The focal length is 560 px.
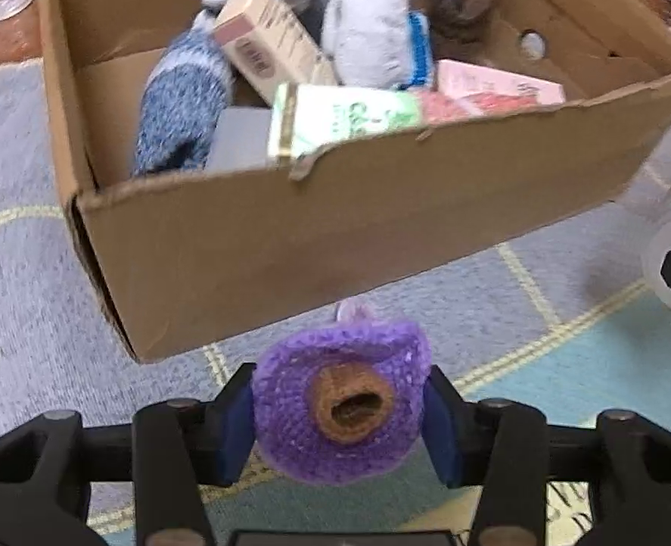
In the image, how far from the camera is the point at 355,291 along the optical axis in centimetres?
24.5

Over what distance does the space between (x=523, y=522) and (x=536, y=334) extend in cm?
19.9

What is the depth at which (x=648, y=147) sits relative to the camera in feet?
0.835

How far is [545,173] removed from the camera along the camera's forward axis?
0.221 metres

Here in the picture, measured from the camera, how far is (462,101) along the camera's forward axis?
0.259 metres

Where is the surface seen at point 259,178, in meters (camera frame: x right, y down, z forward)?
(-0.021, -0.025, 0.150)

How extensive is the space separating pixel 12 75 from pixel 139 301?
0.234 m

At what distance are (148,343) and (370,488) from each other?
100 millimetres

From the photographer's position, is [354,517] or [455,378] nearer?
[354,517]

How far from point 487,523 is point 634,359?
225 millimetres

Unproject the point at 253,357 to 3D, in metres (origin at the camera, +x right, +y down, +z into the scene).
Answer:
(-0.034, 0.035, 0.227)

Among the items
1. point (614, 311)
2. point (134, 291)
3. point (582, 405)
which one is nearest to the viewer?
point (134, 291)

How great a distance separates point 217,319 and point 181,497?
141 mm

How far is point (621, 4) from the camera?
0.258 m

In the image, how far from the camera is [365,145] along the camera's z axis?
15.6 centimetres

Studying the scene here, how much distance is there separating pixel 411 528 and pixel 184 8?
1.024ft

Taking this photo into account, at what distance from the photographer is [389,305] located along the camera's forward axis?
0.251 metres

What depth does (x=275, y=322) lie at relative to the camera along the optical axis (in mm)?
237

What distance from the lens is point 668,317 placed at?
266 mm

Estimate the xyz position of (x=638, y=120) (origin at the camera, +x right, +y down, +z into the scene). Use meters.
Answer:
(0.136, -0.067, 0.221)

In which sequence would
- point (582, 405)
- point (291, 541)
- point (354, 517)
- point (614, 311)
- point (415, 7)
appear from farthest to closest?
point (415, 7), point (614, 311), point (582, 405), point (354, 517), point (291, 541)

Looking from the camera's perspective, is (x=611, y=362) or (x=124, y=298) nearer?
(x=124, y=298)
